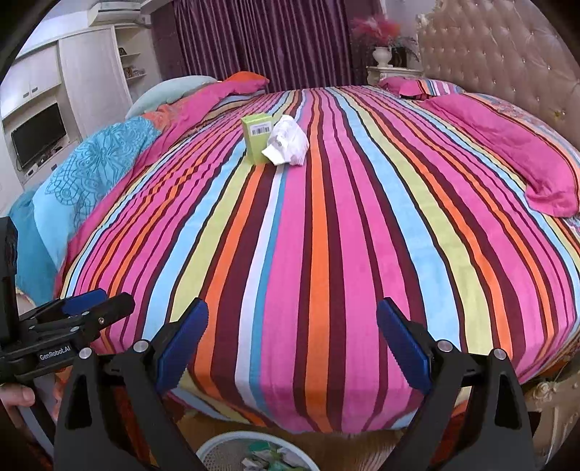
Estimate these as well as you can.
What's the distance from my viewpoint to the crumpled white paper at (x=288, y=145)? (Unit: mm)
315 mm.

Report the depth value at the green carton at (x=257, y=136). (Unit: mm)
350 mm.

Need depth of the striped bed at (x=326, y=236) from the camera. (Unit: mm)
231 mm.

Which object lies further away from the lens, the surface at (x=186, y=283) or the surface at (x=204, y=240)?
The surface at (x=204, y=240).

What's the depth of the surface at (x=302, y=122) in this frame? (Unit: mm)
548 mm.

